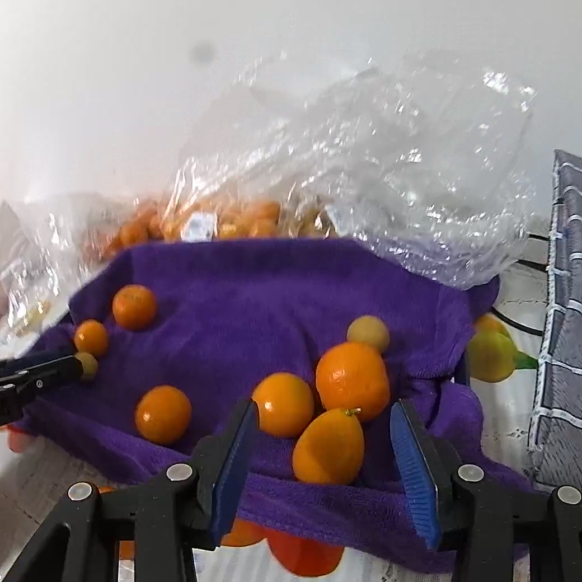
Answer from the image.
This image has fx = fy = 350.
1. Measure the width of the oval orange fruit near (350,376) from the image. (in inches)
1.4 in
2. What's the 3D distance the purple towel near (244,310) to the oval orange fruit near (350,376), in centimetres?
13.8 cm
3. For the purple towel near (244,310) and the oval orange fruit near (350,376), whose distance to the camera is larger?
the purple towel
